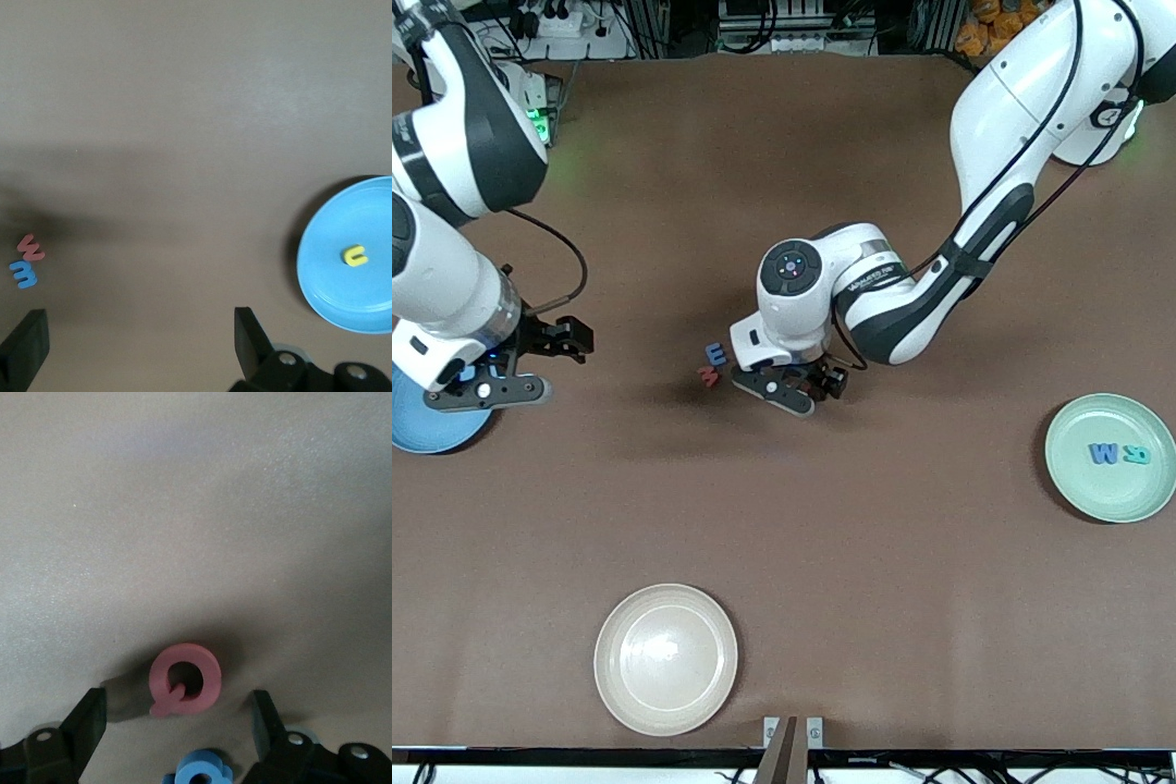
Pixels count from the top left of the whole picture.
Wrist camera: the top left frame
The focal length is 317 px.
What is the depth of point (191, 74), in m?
0.35
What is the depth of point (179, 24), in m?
0.34
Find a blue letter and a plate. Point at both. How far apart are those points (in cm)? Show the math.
Blue letter: at (24, 273), depth ≈ 40.6 cm
Plate: at (380, 282), depth ≈ 39.3 cm
Offset in the image plane ≈ 45.2 cm
Depth offset = 40.6 − 39.3 = 1.3 cm
Total distance = √(offset in the image plane² + depth offset²) = √(45.2² + 1.3²) = 45.2 cm
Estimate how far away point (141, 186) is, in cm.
38.4
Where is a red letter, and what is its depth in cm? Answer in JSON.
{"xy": [29, 246], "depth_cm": 39.7}
